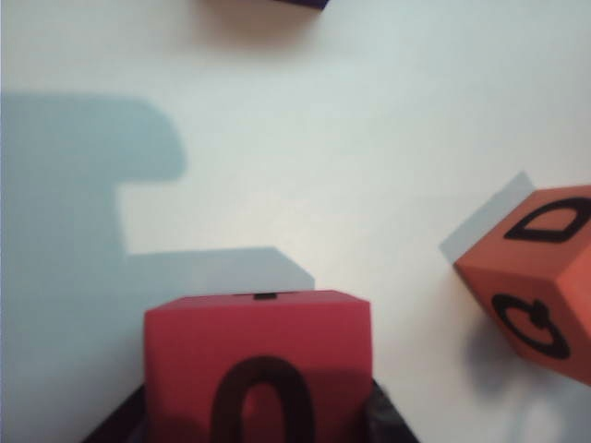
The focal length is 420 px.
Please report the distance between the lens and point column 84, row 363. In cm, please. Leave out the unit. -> 14.0
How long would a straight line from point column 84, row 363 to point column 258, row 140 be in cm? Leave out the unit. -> 9.6
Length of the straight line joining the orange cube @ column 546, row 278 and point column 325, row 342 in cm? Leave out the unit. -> 7.7
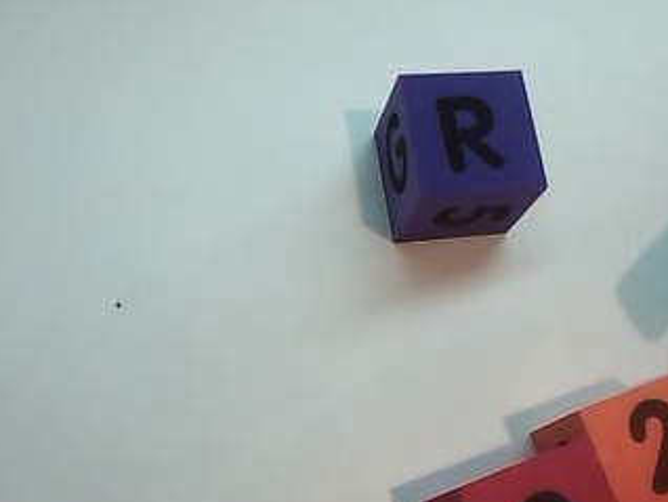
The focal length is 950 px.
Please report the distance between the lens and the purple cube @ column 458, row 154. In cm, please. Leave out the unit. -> 34.7
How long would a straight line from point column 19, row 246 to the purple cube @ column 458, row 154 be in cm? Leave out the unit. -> 16.1
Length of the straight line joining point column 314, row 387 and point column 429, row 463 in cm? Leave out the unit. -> 5.2
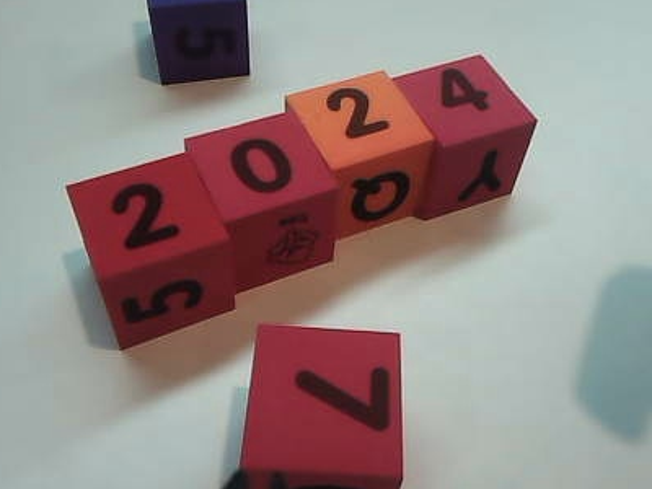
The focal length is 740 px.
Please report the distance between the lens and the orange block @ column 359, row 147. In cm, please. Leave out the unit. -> 31.3
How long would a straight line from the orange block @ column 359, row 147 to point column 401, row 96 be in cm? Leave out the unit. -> 3.9
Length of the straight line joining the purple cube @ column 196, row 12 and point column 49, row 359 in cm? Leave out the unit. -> 18.6
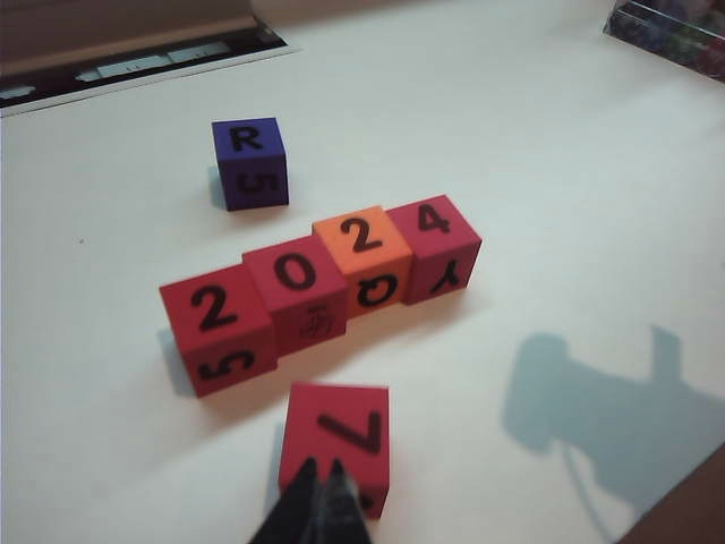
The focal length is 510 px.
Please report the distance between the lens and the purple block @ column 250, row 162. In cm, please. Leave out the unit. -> 38.5
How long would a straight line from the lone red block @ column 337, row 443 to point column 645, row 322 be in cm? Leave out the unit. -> 25.2
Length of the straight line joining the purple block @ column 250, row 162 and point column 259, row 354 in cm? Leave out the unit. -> 15.6
